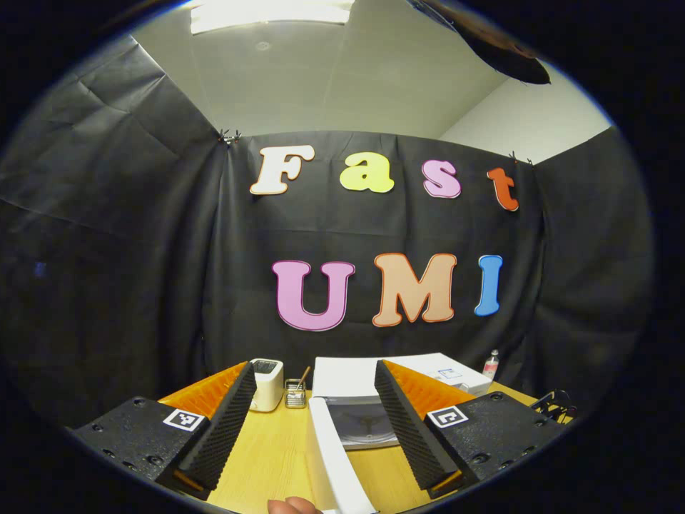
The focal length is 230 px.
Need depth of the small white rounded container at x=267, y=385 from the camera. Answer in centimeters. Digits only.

54.2

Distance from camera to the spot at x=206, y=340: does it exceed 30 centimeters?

yep

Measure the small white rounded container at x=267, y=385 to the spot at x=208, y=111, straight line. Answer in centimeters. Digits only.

260.4

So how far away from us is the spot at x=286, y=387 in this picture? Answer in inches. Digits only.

25.9

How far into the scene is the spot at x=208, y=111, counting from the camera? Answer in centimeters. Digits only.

155.1

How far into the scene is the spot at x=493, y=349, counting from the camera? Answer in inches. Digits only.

31.9

